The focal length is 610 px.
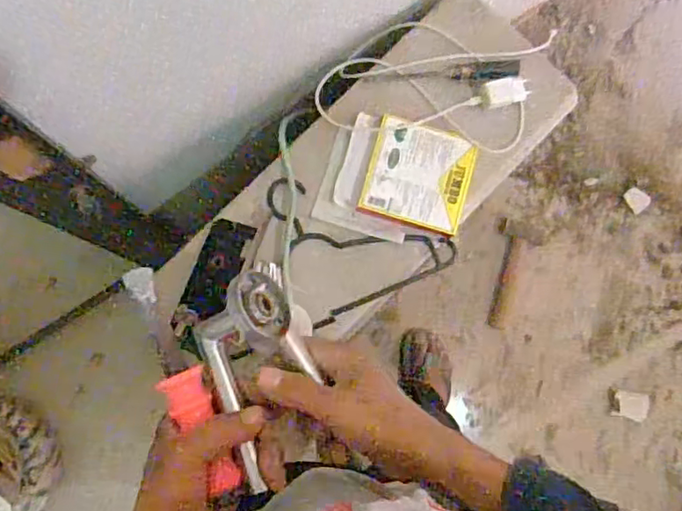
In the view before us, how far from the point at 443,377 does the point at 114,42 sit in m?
0.862

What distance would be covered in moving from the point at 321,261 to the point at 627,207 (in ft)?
2.872

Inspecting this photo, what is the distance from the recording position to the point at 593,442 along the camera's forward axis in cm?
128.4

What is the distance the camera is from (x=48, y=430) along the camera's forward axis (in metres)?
1.134

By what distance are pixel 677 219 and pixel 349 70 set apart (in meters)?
0.898

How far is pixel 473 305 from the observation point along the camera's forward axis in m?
1.284

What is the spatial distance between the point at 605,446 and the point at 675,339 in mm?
273

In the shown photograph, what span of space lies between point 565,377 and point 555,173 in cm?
44.5

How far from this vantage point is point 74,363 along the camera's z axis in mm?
1196

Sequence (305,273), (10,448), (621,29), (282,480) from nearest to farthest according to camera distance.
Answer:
(282,480) → (305,273) → (10,448) → (621,29)

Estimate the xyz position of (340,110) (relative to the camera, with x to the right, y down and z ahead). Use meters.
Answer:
(-0.001, -0.198, 0.822)

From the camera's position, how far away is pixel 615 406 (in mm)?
1267

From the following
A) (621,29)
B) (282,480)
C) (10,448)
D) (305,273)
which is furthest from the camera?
(621,29)

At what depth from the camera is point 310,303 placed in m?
0.776

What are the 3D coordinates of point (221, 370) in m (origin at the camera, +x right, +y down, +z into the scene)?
(-0.086, 0.083, 0.438)

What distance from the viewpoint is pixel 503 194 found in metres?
1.292

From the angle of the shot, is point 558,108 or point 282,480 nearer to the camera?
point 282,480

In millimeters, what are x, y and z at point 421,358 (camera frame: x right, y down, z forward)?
(163, 209, 1246)

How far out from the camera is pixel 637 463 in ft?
4.203

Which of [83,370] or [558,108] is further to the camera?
[83,370]

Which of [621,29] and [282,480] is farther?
[621,29]

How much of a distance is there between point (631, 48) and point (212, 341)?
1.355m

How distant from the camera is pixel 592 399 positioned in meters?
1.294
